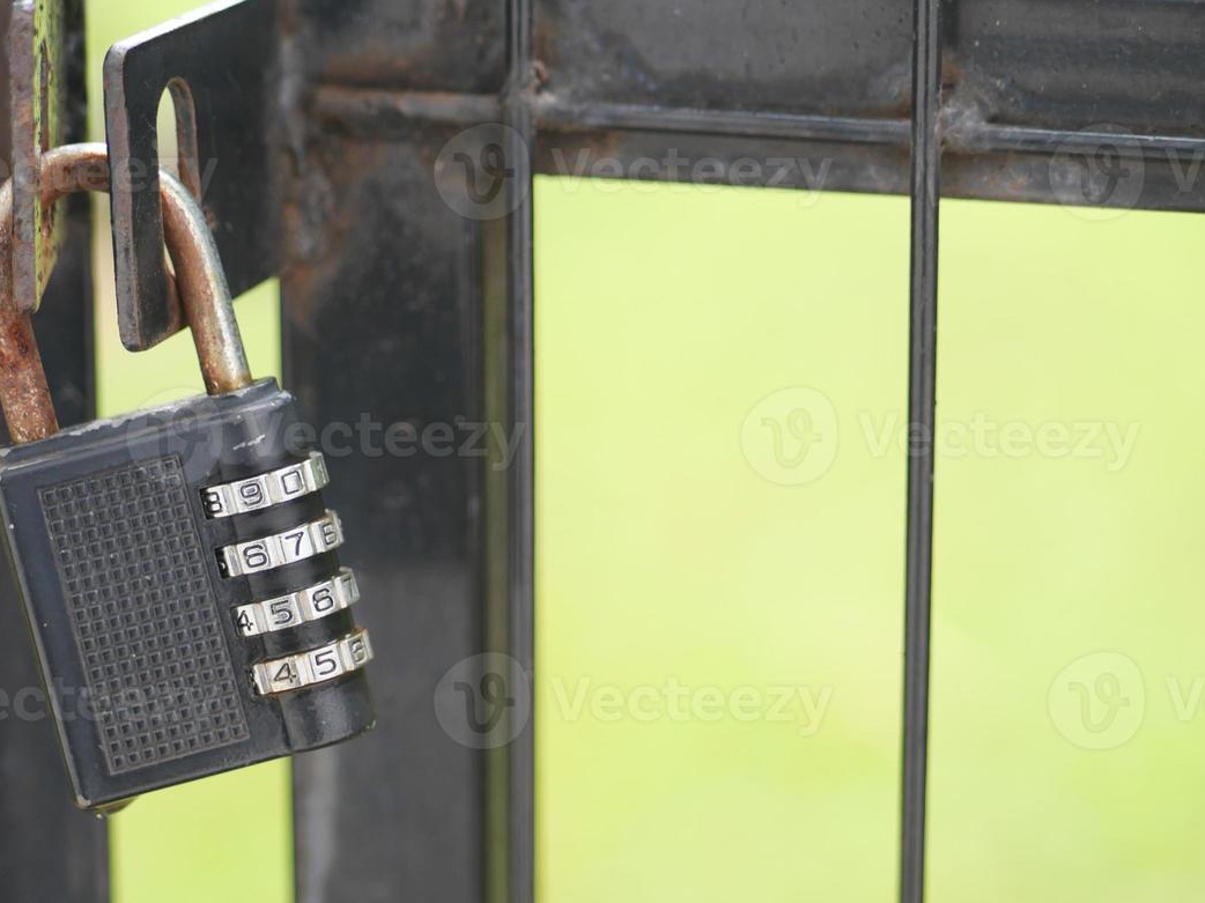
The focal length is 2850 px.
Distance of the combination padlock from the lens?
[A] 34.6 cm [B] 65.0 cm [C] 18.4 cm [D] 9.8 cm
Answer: A
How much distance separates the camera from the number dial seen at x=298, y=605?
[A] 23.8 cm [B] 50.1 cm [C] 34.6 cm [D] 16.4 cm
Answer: C
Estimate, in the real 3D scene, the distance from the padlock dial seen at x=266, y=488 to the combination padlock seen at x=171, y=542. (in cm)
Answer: 1.4 cm
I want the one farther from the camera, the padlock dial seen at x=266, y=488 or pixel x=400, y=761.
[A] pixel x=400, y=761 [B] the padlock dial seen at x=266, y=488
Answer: A
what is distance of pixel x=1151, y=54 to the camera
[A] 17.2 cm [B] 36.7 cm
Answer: B
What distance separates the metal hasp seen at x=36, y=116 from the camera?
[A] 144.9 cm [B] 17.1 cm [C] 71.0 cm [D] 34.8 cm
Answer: D
